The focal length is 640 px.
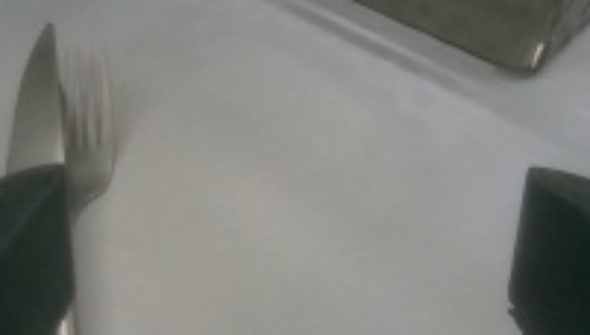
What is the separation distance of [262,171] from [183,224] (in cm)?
3.6

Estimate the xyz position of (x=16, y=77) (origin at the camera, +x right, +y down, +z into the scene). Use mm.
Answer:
(-124, -40, 272)

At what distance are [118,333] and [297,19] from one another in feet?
0.558

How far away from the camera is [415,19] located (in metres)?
0.283

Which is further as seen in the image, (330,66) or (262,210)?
(330,66)

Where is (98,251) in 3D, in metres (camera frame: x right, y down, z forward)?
(-0.066, 0.028, 0.210)

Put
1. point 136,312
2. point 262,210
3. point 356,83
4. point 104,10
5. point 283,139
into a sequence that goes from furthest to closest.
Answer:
point 104,10, point 356,83, point 283,139, point 262,210, point 136,312

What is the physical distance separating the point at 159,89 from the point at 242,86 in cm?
3.5

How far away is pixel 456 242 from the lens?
0.701 feet

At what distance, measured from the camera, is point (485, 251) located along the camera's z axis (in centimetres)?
21.1

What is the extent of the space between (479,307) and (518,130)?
8.0 cm

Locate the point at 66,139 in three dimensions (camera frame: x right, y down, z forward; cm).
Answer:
(-8.6, -1.0, 23.2)

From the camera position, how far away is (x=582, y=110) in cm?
25.5

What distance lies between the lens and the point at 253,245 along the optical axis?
0.212m

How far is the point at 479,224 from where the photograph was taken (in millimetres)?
218

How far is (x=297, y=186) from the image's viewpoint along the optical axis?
0.229 m

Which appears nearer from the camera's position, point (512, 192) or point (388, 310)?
point (388, 310)

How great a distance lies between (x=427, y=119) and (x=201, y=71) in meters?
0.096

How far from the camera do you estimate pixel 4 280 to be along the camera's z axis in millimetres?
71

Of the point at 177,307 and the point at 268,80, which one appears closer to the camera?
the point at 177,307

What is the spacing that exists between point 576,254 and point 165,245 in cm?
14.8

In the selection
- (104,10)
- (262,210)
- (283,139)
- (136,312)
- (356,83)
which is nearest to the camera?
(136,312)

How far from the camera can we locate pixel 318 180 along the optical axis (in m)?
0.232
